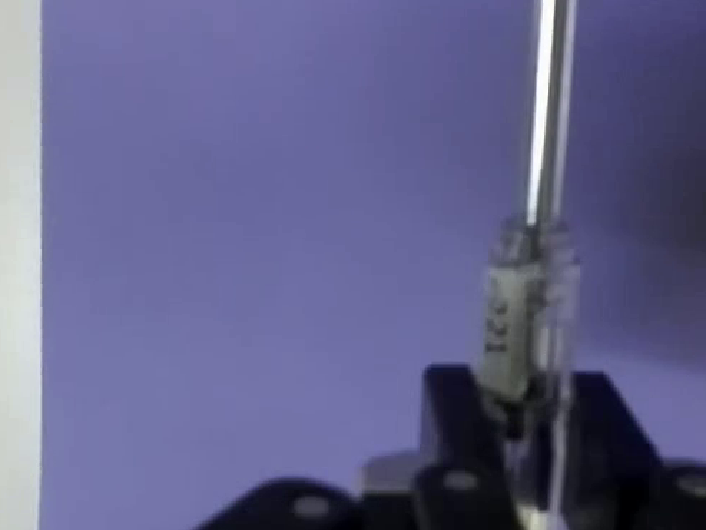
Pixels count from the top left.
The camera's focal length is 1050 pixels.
**Camera distance of the screwdriver at pixel (543,184)?
a. 11 cm
b. 27 cm
c. 17 cm**
c.

**Can you measure the blue mat at pixel (257,161) to the screwdriver at pixel (543,184)?
a. 8 cm
b. 28 cm
c. 18 cm
d. 12 cm**
d.

**the camera and the blue mat at pixel (257,161) less than 10 cm apart?
a. No
b. Yes**
a.

**the depth at the point at (416,47)?
a. 39 cm
b. 26 cm
c. 18 cm**
b.

